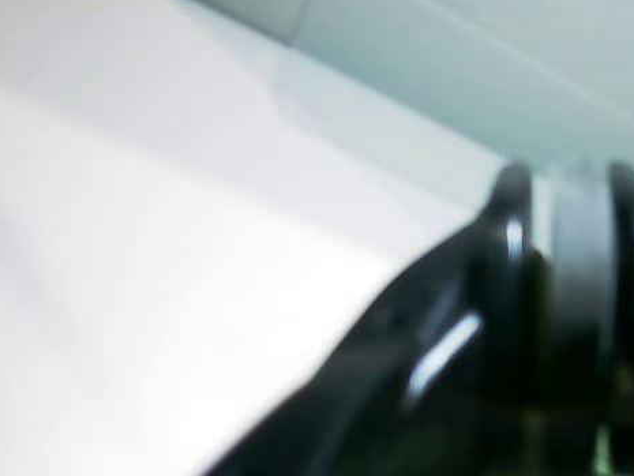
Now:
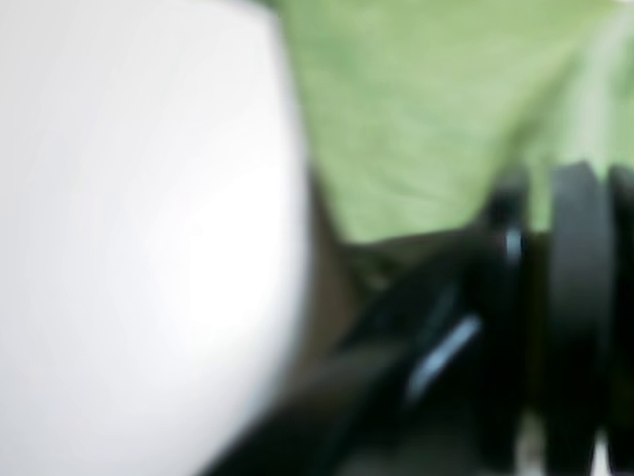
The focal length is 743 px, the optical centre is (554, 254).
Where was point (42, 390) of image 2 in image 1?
out of view
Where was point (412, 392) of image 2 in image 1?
on the gripper
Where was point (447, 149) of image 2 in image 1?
out of view
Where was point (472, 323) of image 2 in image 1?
on the gripper
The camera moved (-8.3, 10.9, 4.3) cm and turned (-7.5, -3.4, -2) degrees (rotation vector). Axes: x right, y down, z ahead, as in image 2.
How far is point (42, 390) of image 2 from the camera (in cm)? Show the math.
In image 1: out of view, so can't triangulate
Depth ≈ 22.7 cm
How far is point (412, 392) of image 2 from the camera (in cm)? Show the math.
In image 1: it moves with the camera, so can't triangulate
Depth ≈ 7.7 cm
